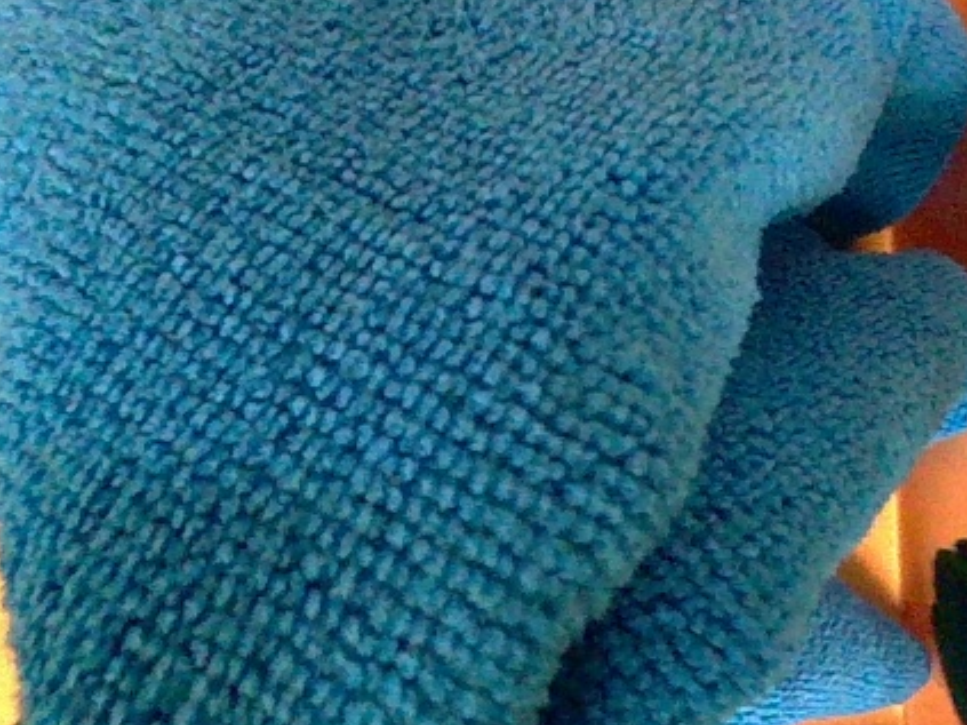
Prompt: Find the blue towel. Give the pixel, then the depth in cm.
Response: x=398, y=305, 6.5 centimeters

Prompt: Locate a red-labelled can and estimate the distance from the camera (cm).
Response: I don't see a red-labelled can.

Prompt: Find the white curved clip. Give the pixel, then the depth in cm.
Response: There isn't a white curved clip in this view.

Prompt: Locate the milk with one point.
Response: I don't see the milk anywhere in the frame.

